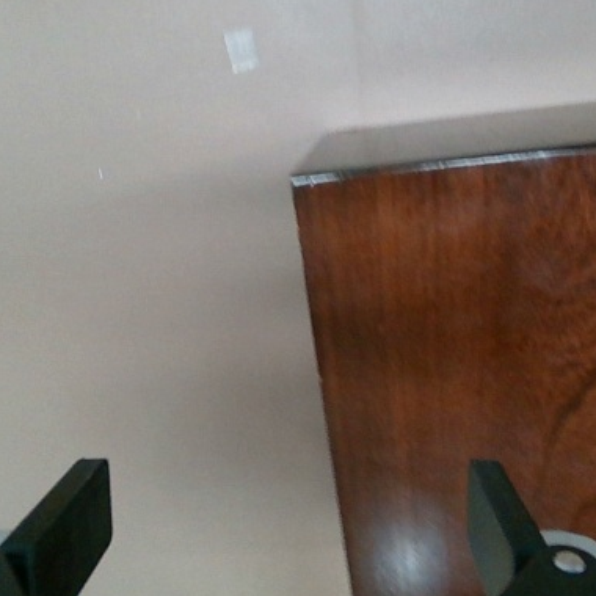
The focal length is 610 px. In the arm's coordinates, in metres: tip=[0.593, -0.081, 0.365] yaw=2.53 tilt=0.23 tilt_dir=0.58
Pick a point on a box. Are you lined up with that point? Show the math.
Box: at (559, 333)
Where the gripper would land: (334, 272)
Offset right in the image: about 0.117 m
Offset up in the image: about -0.033 m
Image right, in the arm's axes = (cos(yaw), sin(yaw)) = (cos(2.53), sin(2.53)) = (-0.819, 0.574)
Image up, in the arm's axes = (-sin(yaw), cos(yaw)) = (-0.574, -0.819)
Move = offset right * image right + offset up * image up = 0.117 * (-0.819, 0.574) + (-0.033) * (-0.574, -0.819) = (-0.077, 0.094) m
New position = tip + move = (0.593, -0.081) + (-0.077, 0.094) = (0.516, 0.013) m
Distance to move = sqrt((-0.077)^2 + 0.094^2) = 0.122 m
Lined up (within 0.02 m)? 0.122 >= 0.02, so no
